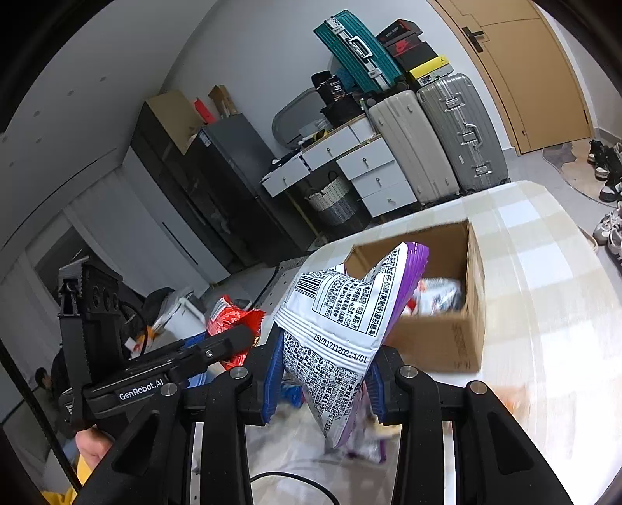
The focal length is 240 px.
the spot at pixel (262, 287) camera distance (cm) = 228.8
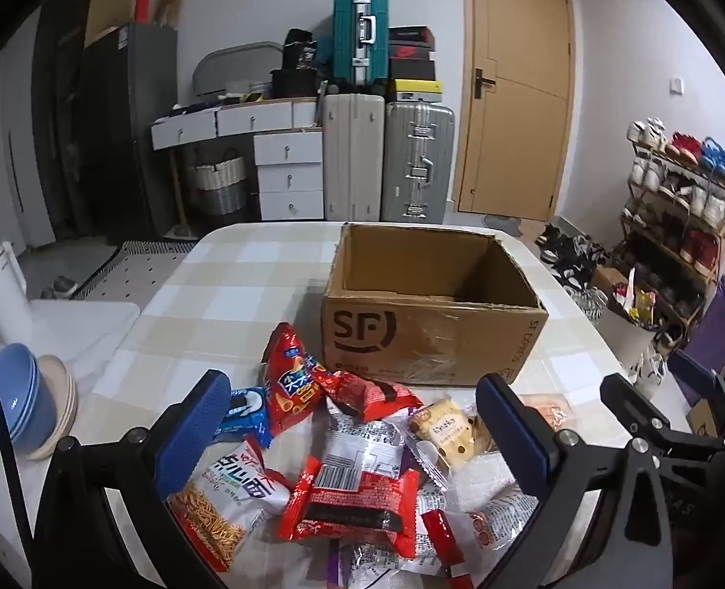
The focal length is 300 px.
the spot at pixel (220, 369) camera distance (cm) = 33.1
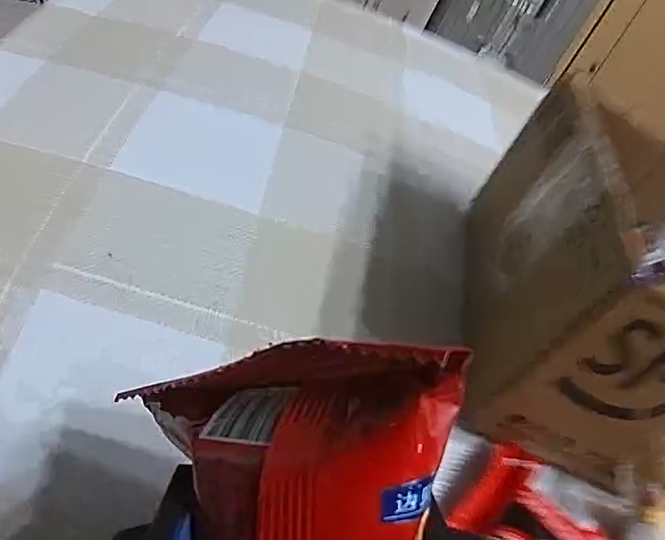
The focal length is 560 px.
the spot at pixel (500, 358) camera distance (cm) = 22.7
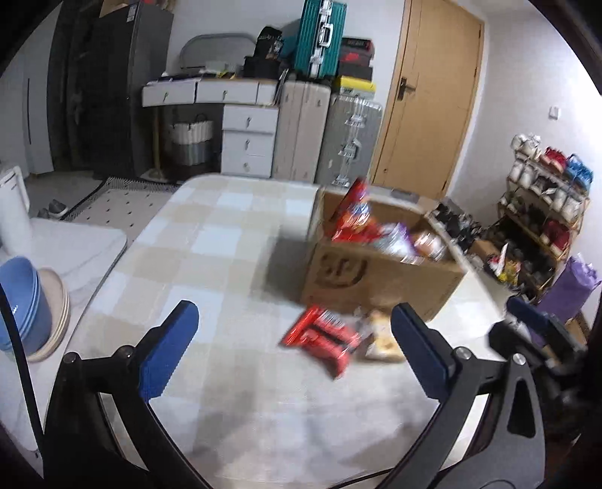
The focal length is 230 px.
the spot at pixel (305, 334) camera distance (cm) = 27.6
